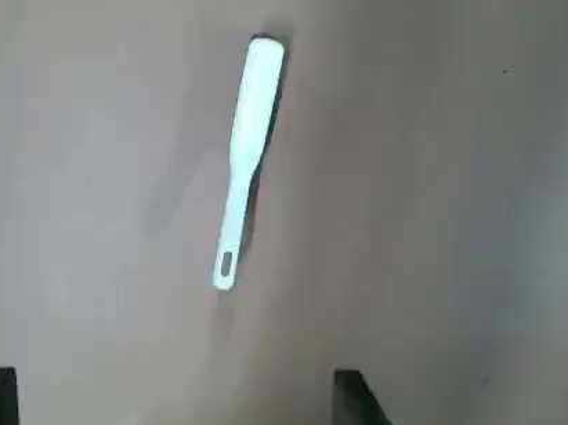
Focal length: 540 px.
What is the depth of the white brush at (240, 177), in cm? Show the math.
Physical size: about 27.6 cm
Endpoints: (218, 289), (268, 38)
Size in pixels = sqrt((268 - 218)^2 + (289 - 38)^2) = 256 px
Distance from the camera = focal length * physical size / size in pixels = 540 * 27.6 / 256 = 58.2 cm
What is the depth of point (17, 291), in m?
0.683
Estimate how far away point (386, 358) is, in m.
0.693
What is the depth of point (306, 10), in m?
0.610
